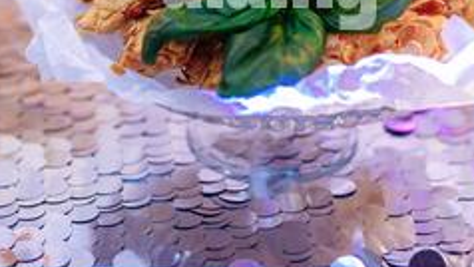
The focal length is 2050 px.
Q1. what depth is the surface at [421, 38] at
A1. 102.9 centimetres.

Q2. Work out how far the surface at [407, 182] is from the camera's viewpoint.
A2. 107.2 centimetres.

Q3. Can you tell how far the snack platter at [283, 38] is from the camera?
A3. 99.8 centimetres.

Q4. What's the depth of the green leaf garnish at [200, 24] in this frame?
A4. 99.8 centimetres.

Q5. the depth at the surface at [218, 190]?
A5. 106.3 centimetres.

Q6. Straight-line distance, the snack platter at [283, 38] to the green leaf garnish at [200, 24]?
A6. 4.1 centimetres.

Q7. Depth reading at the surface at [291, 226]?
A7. 103.5 centimetres.

